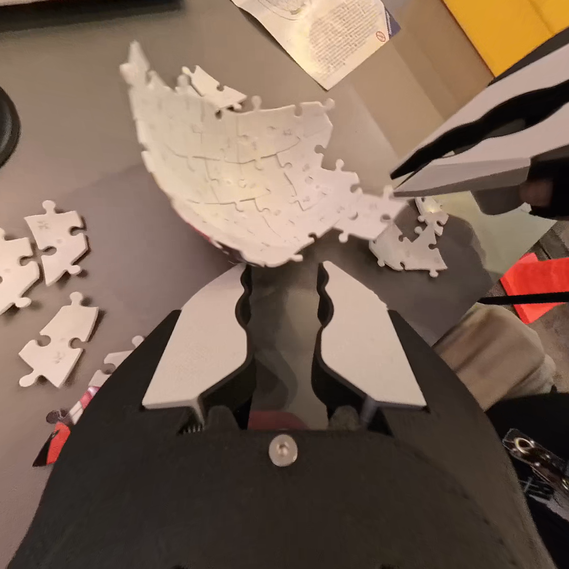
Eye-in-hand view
Compute the depth of the point at (568, 67) in camera coordinates.
(A) 11.9 centimetres (B) 6.0 centimetres (C) 8.5 centimetres (D) 16.8 centimetres
A
Compute the depth of the point at (558, 306) in camera coordinates.
(A) 129.1 centimetres (B) 192.8 centimetres
A
Compute the depth of the point at (475, 156) in camera coordinates.
(A) 5.8 centimetres (B) 12.8 centimetres
B
Compute the depth of the point at (449, 131) in camera coordinates.
(A) 9.7 centimetres (B) 21.6 centimetres (C) 14.5 centimetres (D) 6.5 centimetres
C
Compute the depth of the point at (303, 108) in camera coordinates.
(A) 10.3 centimetres (B) 14.6 centimetres (C) 20.8 centimetres
B
